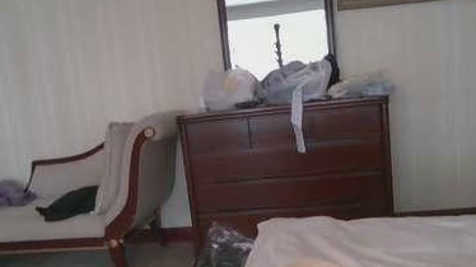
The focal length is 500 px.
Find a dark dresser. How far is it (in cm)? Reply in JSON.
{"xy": [251, 178], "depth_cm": 287.0}
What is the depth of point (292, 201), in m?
2.863
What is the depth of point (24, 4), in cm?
333.6
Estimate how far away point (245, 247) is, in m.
2.864
